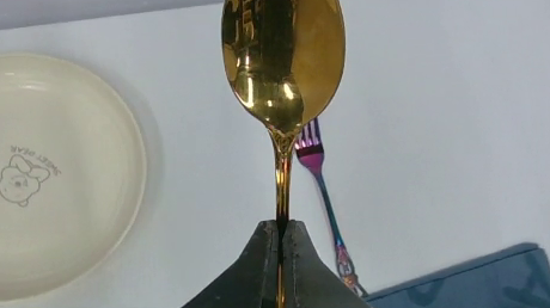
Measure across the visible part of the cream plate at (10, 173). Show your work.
Real size: about 20.4 cm
Opposite edges: (17, 54), (17, 297)
Size in the image = 297 - 54 = 243 px
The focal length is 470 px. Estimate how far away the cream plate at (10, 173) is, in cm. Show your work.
Distance = focal length * real size / size in the image = 470 * 20.4 / 243 = 39.5 cm
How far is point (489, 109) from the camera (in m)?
0.480
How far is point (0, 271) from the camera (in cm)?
36.0
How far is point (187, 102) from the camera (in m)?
0.421
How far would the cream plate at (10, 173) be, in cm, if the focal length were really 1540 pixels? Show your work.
Distance = focal length * real size / size in the image = 1540 * 20.4 / 243 = 129.3 cm
